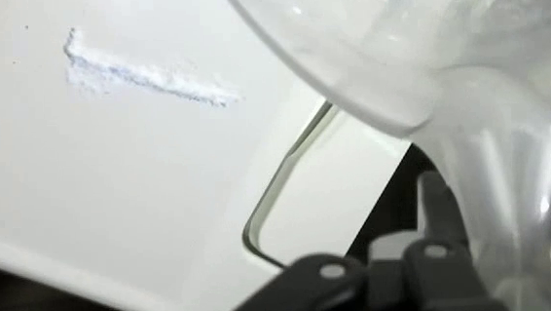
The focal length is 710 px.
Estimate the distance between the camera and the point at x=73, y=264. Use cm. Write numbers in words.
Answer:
Fifty-seven centimetres.
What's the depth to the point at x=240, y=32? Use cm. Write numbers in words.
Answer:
Fifty-three centimetres.
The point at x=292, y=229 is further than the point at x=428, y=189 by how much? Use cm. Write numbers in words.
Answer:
Forty-seven centimetres.
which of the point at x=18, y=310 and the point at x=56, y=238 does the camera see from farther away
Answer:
The point at x=18, y=310.
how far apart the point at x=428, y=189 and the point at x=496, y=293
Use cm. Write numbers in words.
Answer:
Three centimetres.
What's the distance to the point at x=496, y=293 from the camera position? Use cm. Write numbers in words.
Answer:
Fourteen centimetres.
